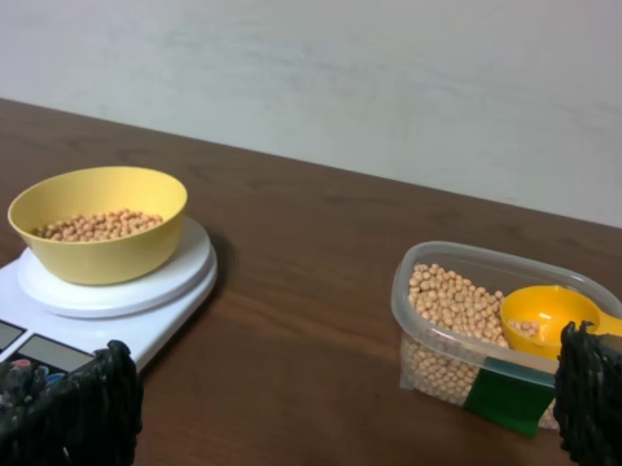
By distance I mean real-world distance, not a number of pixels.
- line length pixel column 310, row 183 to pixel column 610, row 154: 39.5 cm
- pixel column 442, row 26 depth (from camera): 50.1 cm
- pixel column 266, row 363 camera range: 30.5 cm
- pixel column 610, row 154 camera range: 51.9 cm
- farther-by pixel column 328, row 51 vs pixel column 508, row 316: 24.9 cm
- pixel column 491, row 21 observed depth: 48.4 cm
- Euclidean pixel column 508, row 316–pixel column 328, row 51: 41.2 cm
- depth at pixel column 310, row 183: 56.9 cm
